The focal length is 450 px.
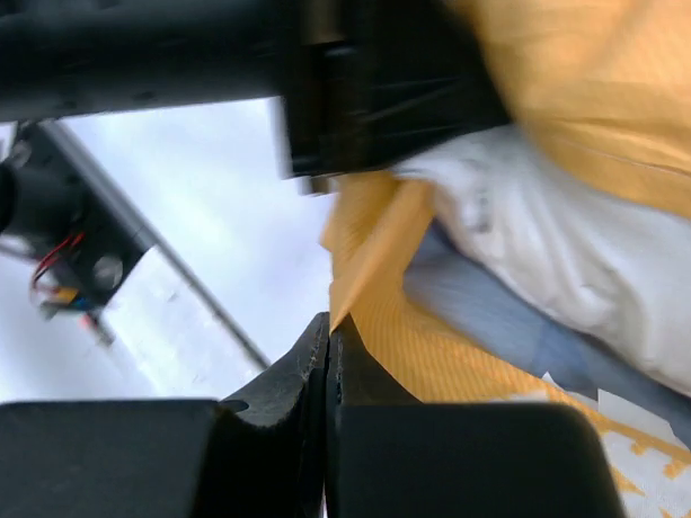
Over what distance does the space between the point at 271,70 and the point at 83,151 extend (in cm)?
35.2

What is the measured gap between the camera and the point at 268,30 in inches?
4.46

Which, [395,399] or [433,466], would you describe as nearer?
[433,466]

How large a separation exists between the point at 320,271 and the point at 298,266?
0.71 inches

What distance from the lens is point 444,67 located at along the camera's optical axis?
0.15m

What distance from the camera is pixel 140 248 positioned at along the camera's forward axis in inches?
14.49

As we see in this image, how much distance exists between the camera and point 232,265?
0.33 meters

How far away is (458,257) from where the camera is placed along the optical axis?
10.50 inches

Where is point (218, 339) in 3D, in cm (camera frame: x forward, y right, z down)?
(33.3, -9.5, 6.0)

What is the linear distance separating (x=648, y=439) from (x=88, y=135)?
46.9cm

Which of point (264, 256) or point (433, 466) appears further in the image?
point (264, 256)

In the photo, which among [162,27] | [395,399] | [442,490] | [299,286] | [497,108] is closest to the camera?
[442,490]

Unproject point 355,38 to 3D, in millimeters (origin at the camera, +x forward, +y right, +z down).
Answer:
(116, 3, -58)

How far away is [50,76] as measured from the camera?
0.370 feet

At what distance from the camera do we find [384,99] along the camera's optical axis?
5.77 inches

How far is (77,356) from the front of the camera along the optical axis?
39.5 centimetres

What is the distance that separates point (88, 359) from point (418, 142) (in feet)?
1.20

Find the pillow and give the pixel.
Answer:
[573,250]
